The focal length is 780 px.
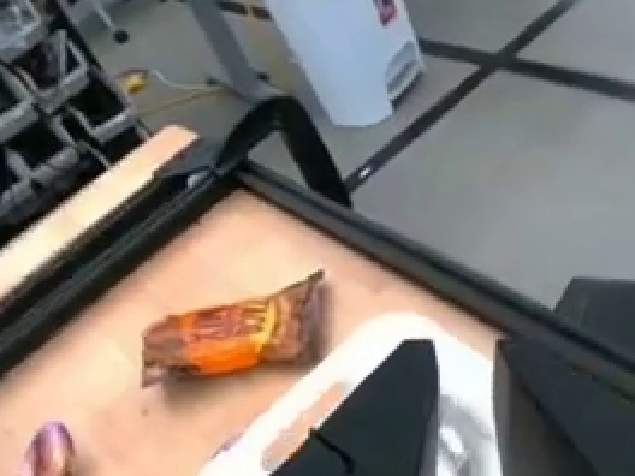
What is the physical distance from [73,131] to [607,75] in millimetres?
1507

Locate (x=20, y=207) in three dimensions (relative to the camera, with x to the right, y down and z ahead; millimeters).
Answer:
(-818, -84, 2225)

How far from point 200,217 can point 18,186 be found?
1690 millimetres

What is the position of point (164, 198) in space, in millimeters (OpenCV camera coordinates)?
(-132, -35, 694)

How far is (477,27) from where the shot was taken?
258.2cm

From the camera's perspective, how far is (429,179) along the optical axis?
2064mm

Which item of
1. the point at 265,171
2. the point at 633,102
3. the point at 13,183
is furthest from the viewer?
the point at 13,183

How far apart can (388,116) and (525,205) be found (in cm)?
69.2

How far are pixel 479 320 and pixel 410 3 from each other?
8.786 ft

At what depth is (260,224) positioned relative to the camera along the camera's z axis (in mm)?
629

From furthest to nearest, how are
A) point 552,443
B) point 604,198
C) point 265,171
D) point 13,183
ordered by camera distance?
point 13,183
point 604,198
point 265,171
point 552,443

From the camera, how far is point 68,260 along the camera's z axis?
0.676m

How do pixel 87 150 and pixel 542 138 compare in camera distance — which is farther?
pixel 87 150

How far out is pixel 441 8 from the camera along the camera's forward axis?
280.2cm

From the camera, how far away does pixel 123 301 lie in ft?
2.069

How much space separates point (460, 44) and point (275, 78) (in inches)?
25.83

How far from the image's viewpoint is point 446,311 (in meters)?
0.470

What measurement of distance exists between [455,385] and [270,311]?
0.171 metres

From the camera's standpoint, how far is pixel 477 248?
178.9cm

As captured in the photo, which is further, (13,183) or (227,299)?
(13,183)

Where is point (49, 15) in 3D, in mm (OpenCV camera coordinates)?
(-725, -607, 2175)

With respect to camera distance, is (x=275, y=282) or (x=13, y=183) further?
(x=13, y=183)

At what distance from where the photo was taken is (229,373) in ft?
1.692
